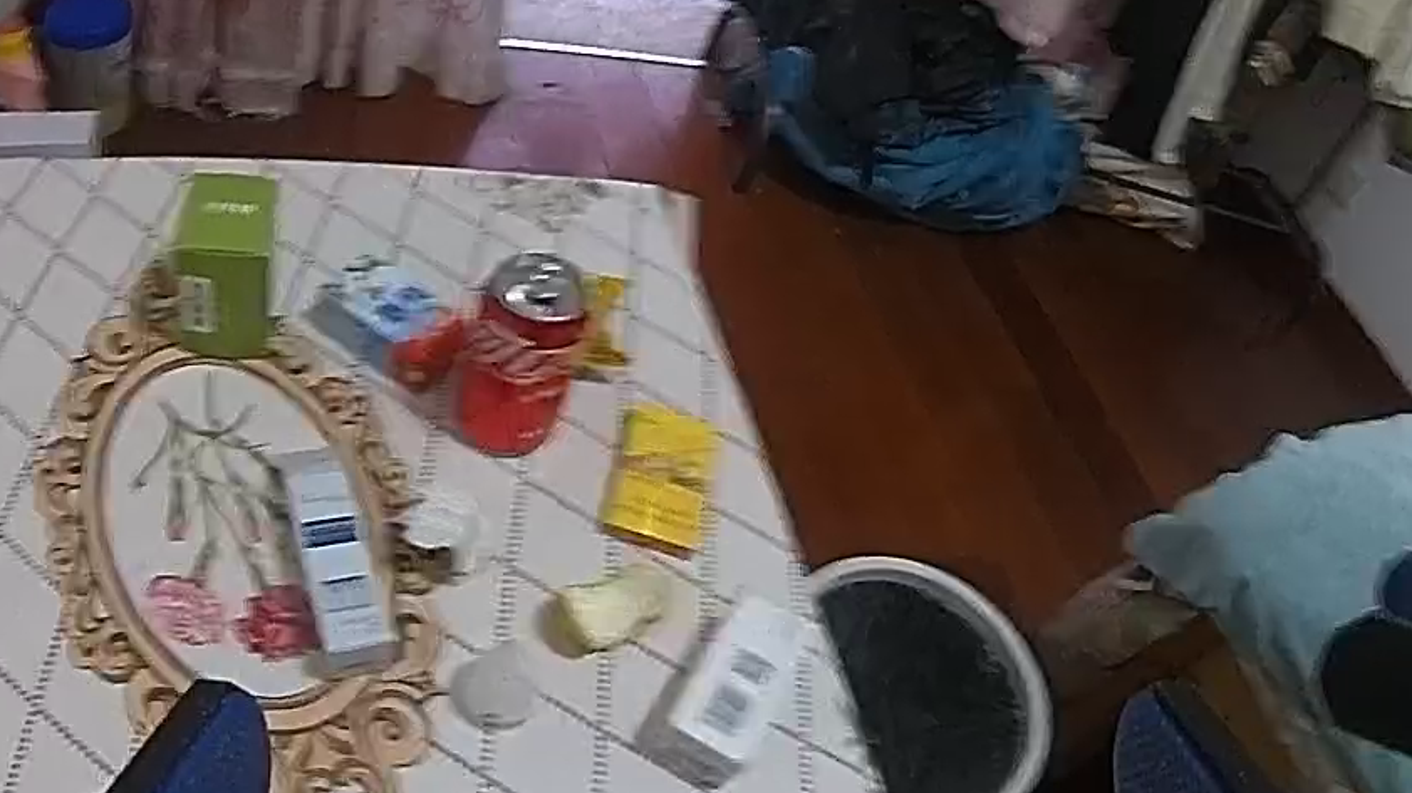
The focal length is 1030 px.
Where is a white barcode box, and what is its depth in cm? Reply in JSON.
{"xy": [730, 693], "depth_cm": 49.8}
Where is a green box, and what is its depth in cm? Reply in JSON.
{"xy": [222, 262], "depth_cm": 52.2}
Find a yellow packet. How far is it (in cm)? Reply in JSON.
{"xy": [661, 475], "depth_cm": 60.6}
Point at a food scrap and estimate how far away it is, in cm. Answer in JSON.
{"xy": [611, 606], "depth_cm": 54.0}
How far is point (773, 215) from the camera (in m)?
1.608
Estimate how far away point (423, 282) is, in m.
0.667
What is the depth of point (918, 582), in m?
0.854
